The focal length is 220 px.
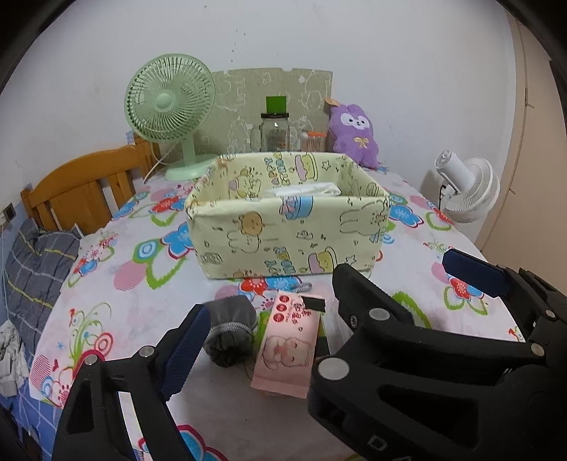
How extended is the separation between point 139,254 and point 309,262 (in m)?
0.246

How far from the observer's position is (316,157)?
30.0 cm

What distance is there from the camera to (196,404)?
0.433ft

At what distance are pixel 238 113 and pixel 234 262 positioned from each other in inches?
21.85

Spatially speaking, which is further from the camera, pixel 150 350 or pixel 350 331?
pixel 350 331

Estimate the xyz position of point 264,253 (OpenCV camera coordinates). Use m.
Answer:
(-0.021, 0.006, 0.211)

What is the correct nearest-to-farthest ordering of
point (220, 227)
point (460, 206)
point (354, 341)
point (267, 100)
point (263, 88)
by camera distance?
point (354, 341) < point (220, 227) < point (267, 100) < point (263, 88) < point (460, 206)

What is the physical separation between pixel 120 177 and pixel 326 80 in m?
0.757

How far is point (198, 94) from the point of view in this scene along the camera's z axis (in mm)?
349

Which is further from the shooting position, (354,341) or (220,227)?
(220,227)

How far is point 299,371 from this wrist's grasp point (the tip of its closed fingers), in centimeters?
5.2

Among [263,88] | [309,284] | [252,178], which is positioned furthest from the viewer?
[263,88]

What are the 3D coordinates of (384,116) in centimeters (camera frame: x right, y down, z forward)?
(34.0, -45.2, 59.8)

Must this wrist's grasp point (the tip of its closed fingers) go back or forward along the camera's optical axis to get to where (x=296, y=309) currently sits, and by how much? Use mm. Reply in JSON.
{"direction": "forward", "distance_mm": 45}

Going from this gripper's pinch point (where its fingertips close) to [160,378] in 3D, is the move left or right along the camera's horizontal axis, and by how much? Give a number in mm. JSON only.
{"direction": "left", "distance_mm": 46}

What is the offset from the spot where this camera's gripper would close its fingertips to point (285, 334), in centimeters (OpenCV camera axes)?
(0.0, 3.1, 2.5)

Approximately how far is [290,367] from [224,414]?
69 millimetres

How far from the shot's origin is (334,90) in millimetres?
539

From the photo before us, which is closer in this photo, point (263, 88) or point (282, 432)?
point (282, 432)

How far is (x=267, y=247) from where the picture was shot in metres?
0.205

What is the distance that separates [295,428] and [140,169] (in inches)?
31.89

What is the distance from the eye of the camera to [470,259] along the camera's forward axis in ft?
0.358

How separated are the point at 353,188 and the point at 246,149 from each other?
49.0cm

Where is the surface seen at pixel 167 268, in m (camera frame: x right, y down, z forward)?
(-0.152, 0.027, 0.252)

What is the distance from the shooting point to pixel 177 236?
30.4cm

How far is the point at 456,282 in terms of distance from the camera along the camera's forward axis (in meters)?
0.228

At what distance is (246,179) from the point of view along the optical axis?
1.017 feet
